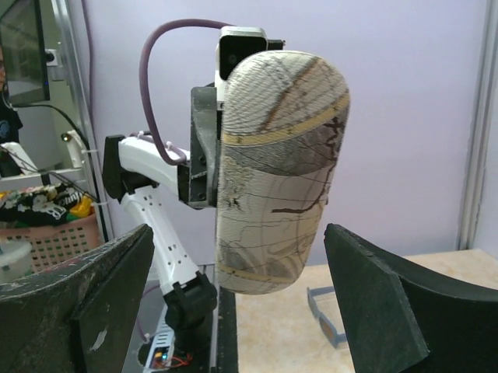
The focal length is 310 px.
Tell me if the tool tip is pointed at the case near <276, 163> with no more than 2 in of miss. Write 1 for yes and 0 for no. 1
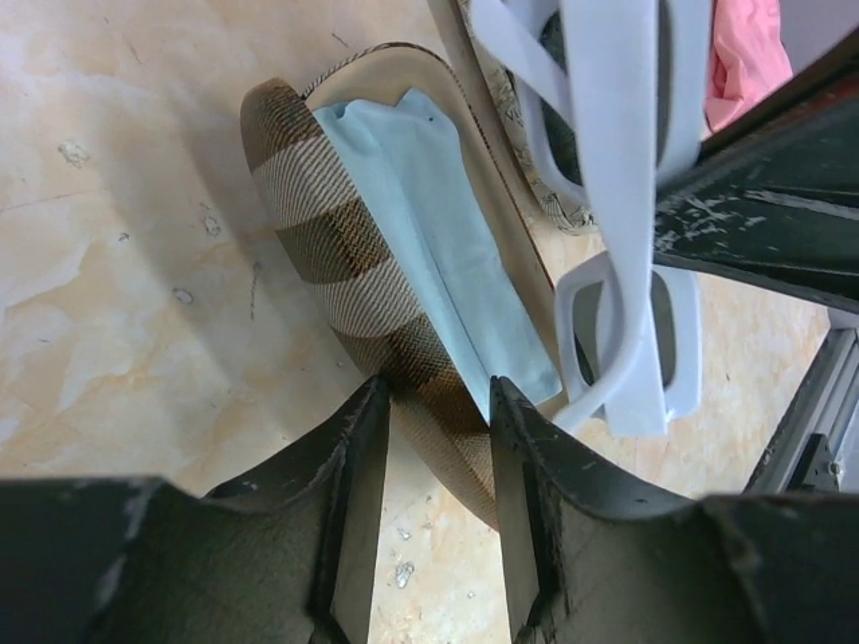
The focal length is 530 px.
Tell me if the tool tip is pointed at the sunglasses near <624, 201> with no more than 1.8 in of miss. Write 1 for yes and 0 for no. 0
